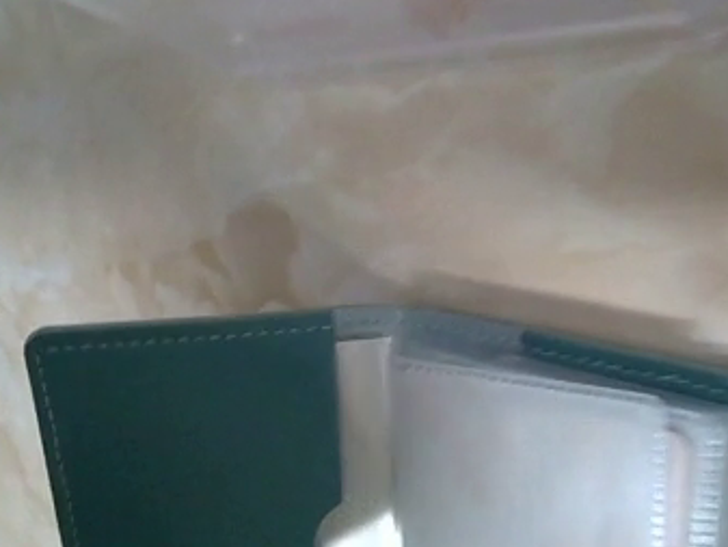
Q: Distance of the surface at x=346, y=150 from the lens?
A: 17.5 cm.
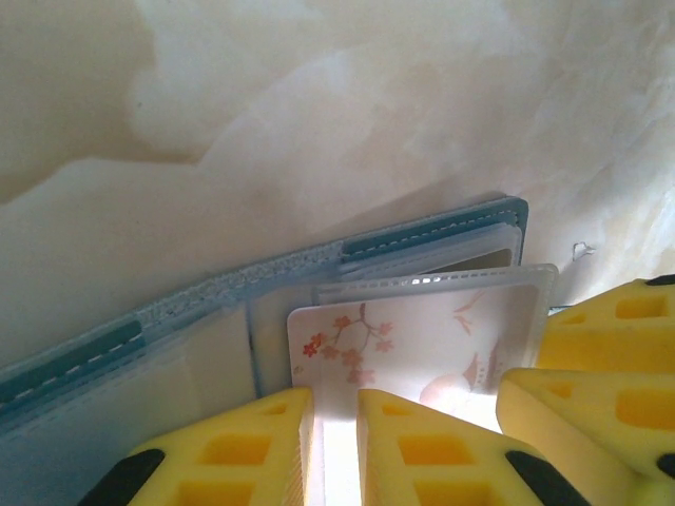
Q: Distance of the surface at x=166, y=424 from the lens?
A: 7.5 cm.
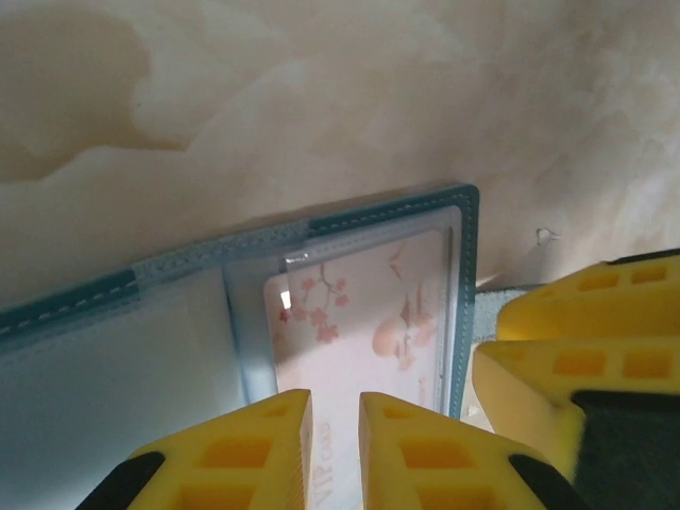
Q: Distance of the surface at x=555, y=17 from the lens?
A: 12.6 cm.
